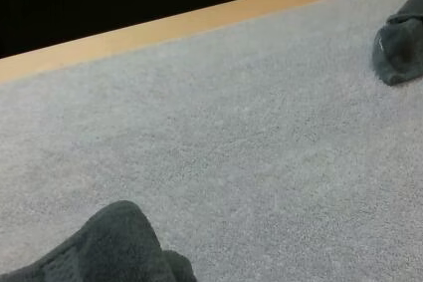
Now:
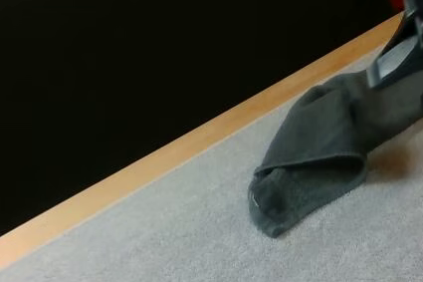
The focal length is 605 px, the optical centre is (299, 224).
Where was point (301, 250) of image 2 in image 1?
[415, 102]
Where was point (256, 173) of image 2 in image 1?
[389, 20]
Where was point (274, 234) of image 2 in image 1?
[391, 81]
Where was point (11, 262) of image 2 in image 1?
[128, 50]
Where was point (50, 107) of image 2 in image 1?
out of view
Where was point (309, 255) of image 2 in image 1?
[422, 108]
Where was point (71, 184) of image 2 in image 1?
[200, 1]
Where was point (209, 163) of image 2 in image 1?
[342, 7]
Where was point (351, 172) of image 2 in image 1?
out of view
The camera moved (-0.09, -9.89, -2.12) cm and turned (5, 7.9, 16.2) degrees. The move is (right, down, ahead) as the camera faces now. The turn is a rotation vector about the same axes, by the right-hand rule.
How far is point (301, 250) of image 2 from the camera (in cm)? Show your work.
Same point in image 1: (415, 102)
Lens distortion: small
Corrected for the turn = (415, 102) rotated by (-5, -7.9, -16.2) degrees = (300, 142)
Disparity in y = 142 − 250 = -108 px
Pixels from centre = 142 − 224 = -82 px
Depth = (focal length × move down − pixels from centre × move ahead) ÷ disparity = (605 × (-9.89) − (-82) × (-2.12)) ÷ (-108) = (-5983.45 − 173.84) ÷ (-108) = -6157.29 ÷ (-108) = 57.0 cm
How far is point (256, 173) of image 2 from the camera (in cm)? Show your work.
Same point in image 1: (389, 20)
Lens distortion: small
Corrected for the turn = (389, 20) rotated by (-5, -7.9, -16.2) degrees = (254, 73)
Disparity in y = 73 − 173 = -100 px
Pixels from centre = 73 − 224 = -151 px
Depth = (focal length × move down − pixels from centre × move ahead) ÷ disparity = (605 × (-9.89) − (-151) × (-2.12)) ÷ (-100) = (-5983.45 − 320.12) ÷ (-100) = -6303.57 ÷ (-100) = 63.0 cm
